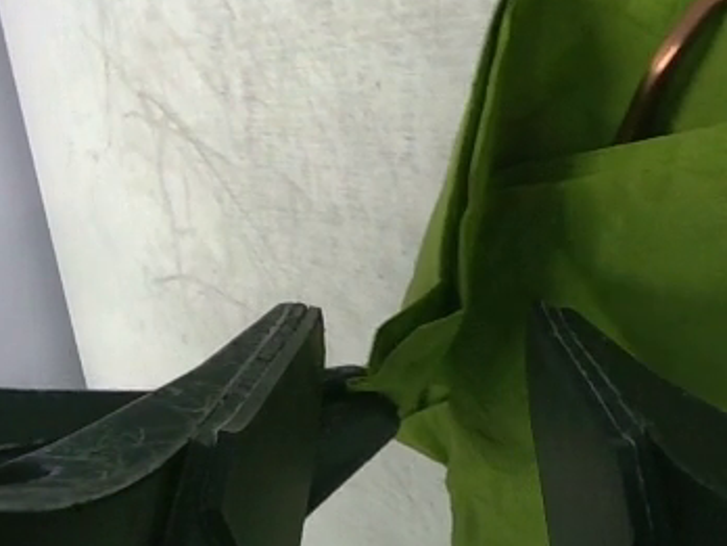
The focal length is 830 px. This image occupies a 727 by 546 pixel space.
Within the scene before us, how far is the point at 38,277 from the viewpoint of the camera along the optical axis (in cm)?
72.2

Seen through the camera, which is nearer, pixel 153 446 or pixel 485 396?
pixel 153 446

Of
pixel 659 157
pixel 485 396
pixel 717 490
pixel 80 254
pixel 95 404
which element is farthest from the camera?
pixel 80 254

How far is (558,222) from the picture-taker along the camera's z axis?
15.4cm

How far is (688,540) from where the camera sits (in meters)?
0.064

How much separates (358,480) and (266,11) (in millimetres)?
174

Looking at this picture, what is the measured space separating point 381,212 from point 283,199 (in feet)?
0.215

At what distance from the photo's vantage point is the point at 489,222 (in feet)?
0.529

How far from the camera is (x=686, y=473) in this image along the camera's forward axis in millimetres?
68

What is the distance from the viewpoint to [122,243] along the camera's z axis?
511 millimetres

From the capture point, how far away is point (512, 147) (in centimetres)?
15.8

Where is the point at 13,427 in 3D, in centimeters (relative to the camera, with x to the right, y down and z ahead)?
(-6.0, 2.6, 14.8)

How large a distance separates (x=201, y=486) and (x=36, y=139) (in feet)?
2.051

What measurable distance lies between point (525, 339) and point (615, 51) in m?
0.061

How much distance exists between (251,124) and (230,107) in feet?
0.060

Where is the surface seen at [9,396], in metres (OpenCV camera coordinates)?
(-0.063, 0.022, 0.152)

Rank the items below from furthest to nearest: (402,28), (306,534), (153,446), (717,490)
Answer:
(306,534)
(402,28)
(153,446)
(717,490)

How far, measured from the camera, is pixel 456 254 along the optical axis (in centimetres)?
15.0

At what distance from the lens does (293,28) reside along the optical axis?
10.44 inches

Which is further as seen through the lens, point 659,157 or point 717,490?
point 659,157

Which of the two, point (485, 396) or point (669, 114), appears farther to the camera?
point (485, 396)

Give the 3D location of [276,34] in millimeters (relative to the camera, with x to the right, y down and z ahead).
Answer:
(-29, -81, 276)

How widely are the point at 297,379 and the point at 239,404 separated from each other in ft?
0.104
